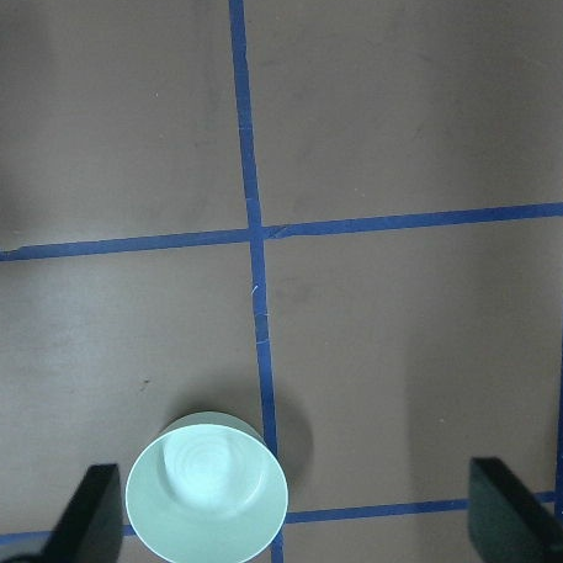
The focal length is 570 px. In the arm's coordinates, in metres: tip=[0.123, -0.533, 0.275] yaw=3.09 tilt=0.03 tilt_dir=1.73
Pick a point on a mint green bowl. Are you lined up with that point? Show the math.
Mint green bowl: pixel (206, 488)
Where the gripper would land: (263, 294)
Gap right in the image ≈ -0.051 m
Gap up in the image ≈ -0.161 m
Image right, in the arm's axes = (cos(yaw), sin(yaw)) = (cos(3.09), sin(3.09)) = (-0.999, 0.052)
Image up, in the arm's axes = (-sin(yaw), cos(yaw)) = (-0.052, -0.999)
Move = gap right × image right + gap up × image up = -0.051 × (-0.999, 0.052) + (-0.161) × (-0.052, -0.999) = (0.059, 0.158) m
New position = tip + move = (0.123, -0.533) + (0.059, 0.158) = (0.182, -0.375) m
Length of the move = √(0.059² + 0.158²) = 0.169 m
Lined up (within 0.02 m)? 0.169 ≥ 0.02, so no
